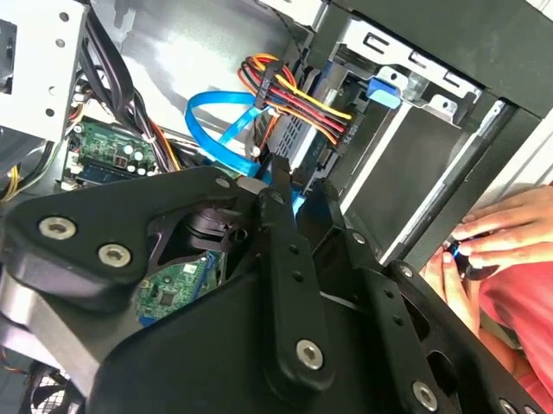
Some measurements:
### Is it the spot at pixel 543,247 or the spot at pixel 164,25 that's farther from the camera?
spot at pixel 543,247

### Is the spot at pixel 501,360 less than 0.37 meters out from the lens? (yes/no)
no

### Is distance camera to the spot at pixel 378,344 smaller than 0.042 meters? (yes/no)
no

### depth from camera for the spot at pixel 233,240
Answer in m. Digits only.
0.111

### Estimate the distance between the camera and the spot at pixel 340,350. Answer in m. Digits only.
0.075

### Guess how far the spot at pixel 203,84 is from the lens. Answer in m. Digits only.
0.308

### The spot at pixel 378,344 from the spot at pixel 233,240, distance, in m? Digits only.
0.054

